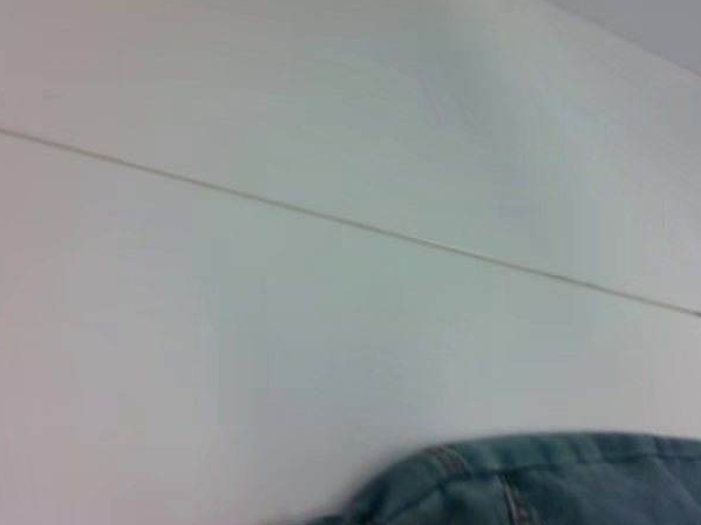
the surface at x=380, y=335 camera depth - 33.3cm
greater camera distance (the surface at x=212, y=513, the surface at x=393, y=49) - The surface at x=393, y=49
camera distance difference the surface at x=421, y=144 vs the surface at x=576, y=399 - 12.0cm
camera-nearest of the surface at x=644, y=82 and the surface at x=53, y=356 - The surface at x=53, y=356
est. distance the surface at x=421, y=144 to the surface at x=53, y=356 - 31.3cm
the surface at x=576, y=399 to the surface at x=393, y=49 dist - 33.8cm
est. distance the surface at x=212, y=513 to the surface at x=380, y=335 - 12.6cm
